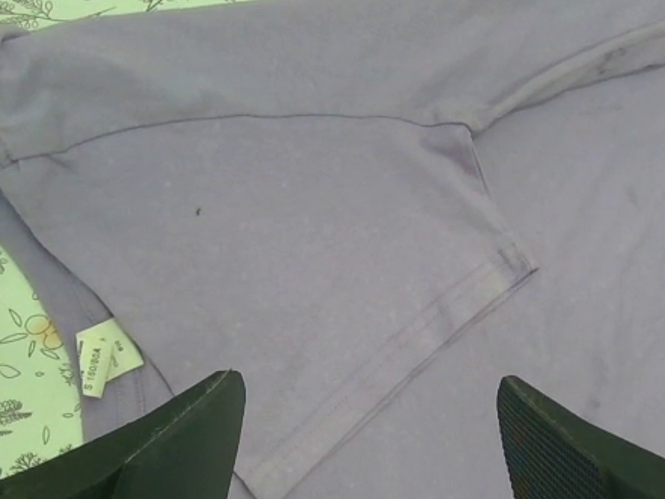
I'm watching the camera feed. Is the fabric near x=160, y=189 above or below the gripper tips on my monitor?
Above
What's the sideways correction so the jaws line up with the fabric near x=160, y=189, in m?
Left by 0.098 m
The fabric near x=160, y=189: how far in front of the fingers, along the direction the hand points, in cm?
13.9 cm
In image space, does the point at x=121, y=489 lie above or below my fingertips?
Below
